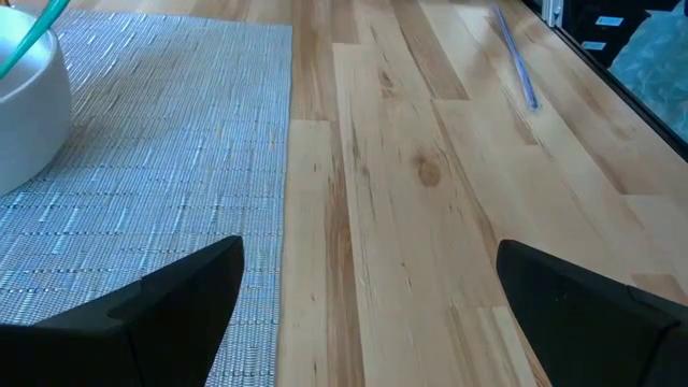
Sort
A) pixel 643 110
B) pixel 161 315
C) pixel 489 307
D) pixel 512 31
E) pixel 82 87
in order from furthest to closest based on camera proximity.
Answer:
pixel 512 31 → pixel 643 110 → pixel 82 87 → pixel 489 307 → pixel 161 315

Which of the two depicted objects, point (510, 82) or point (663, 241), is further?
point (510, 82)

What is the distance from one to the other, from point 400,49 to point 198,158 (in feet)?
0.881

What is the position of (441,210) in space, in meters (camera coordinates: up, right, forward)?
(-0.009, 0.067, 0.247)

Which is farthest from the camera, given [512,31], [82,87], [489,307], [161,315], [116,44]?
[512,31]

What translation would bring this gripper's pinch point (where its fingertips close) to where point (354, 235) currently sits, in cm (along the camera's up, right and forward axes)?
(-0.6, -0.5, 11.5)

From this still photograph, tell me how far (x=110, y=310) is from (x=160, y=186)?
7.53 inches

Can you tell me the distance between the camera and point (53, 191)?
0.716ft

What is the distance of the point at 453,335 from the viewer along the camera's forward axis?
190mm

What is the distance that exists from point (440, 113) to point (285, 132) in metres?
0.147

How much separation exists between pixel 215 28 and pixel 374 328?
36.2cm

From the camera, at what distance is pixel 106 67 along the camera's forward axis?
1.029 ft

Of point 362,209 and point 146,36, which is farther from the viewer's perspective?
point 146,36

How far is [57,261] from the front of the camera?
0.620 feet

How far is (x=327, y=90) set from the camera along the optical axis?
0.329 meters

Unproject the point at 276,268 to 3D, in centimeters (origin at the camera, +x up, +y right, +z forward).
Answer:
(-4.1, -4.1, 20.3)

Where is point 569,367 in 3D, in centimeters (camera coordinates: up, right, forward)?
(-3.9, 5.1, 7.9)

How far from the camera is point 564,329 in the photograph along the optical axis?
8.0 cm

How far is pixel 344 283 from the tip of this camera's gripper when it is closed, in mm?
98

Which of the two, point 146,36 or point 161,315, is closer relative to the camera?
point 161,315

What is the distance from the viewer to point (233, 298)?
0.321 feet

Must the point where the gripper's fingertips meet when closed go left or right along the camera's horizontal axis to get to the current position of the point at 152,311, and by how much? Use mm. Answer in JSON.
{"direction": "left", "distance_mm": 45}

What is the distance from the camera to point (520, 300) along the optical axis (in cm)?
9.5

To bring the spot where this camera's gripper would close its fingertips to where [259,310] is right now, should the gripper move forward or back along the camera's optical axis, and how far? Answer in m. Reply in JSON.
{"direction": "forward", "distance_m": 0.076}

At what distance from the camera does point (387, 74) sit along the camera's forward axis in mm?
362

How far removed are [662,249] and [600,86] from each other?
23.8 centimetres
